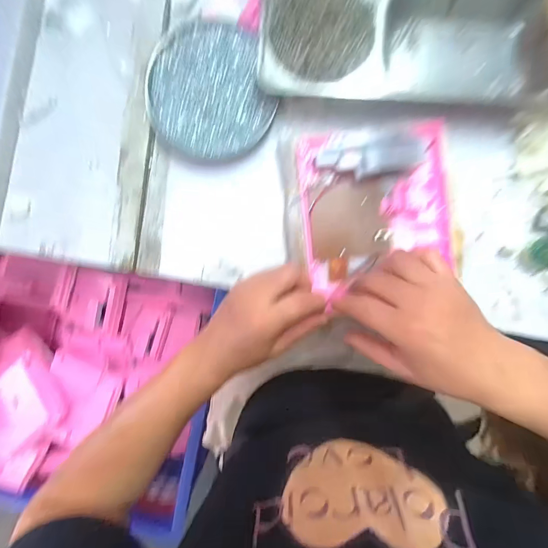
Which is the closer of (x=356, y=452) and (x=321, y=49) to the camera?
(x=356, y=452)

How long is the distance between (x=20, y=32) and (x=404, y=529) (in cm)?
56.2

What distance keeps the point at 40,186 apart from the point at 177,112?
7.02 inches

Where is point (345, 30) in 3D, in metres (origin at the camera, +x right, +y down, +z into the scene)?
(0.066, -0.225, 0.290)

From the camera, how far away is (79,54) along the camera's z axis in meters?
0.341

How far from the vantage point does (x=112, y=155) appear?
1.137 feet

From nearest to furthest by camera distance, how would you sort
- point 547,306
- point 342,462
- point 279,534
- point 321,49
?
point 279,534 → point 342,462 → point 321,49 → point 547,306

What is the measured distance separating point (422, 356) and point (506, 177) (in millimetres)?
229

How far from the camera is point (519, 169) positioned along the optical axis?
0.319 meters

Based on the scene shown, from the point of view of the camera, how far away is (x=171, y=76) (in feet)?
1.066

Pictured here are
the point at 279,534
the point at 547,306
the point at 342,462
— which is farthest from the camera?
the point at 547,306

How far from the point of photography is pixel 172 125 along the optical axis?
32.9 cm

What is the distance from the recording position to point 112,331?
626mm

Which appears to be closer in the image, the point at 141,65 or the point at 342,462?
the point at 342,462

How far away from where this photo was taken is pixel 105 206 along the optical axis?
1.148ft

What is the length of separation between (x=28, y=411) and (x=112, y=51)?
567 millimetres

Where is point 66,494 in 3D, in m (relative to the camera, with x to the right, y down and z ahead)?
(-0.192, 0.203, 0.290)

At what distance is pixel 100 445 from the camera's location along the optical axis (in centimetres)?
30.1

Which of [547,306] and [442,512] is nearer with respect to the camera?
[442,512]

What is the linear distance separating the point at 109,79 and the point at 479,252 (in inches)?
17.30

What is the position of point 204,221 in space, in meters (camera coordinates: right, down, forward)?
(-0.078, -0.059, 0.353)

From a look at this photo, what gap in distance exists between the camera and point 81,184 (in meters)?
0.351

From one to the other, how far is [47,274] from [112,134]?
0.382 m
